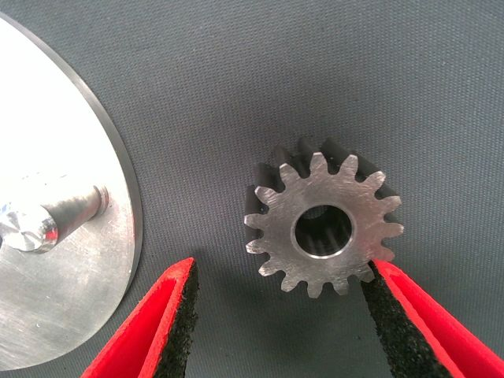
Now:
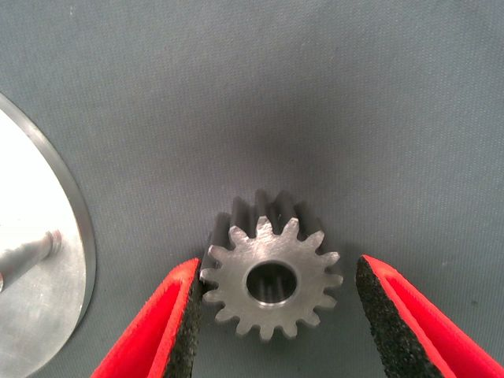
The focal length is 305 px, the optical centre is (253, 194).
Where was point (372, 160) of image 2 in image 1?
[444, 96]
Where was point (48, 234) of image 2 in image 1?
[96, 189]
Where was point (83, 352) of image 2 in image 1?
hidden
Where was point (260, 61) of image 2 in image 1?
out of view
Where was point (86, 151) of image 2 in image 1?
[131, 101]
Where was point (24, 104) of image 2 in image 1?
[65, 51]
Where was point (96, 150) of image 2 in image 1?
[142, 99]
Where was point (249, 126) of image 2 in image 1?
[307, 63]
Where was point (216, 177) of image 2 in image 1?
[271, 123]
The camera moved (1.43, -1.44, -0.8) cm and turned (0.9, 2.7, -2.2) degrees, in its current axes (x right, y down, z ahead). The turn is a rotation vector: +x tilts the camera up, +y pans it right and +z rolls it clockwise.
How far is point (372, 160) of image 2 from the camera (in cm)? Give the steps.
Same point in image 1: (444, 96)
Lens distortion: small
With the camera's turn undone = (444, 96) rotated by (-0.9, -2.7, 2.2) degrees = (427, 111)
Parallax in x = 427 - 372 = 55 px
Pixels from centre = 427 - 253 = 174 px
Depth = (focal length * move right - pixels from centre * move ahead) / parallax = (305 * 1.43 - 174 * (-0.8)) / 55 = (436.15 - (-139.2)) / 55 = 575.35 / 55 = 10.5 cm
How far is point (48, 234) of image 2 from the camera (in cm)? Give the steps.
Same point in image 1: (96, 189)
Lens distortion: small
With the camera's turn undone = (96, 189) rotated by (-0.9, -2.7, 2.2) degrees = (78, 187)
Parallax in y = 187 - 234 = -47 px
Pixels from centre = 187 - 194 = -7 px
Depth = (focal length * move down - pixels from centre * move ahead) / parallax = (305 * (-1.44) - (-7) * (-0.8)) / (-47) = (-439.2 - 5.6) / (-47) = -444.8 / (-47) = 9.5 cm
